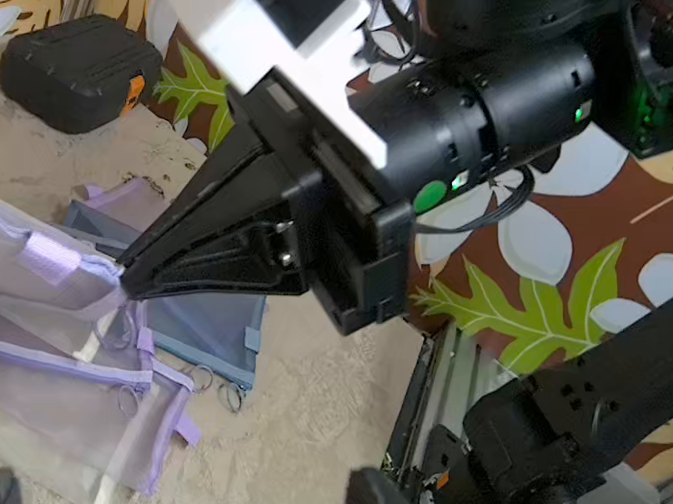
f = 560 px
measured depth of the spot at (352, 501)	0.10 metres
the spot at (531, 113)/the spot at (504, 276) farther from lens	the spot at (504, 276)
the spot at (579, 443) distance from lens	0.49 metres
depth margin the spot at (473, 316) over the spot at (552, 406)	0.34 metres
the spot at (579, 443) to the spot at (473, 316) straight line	0.36 metres
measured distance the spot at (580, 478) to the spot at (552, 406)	0.05 metres
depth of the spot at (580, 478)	0.50 metres
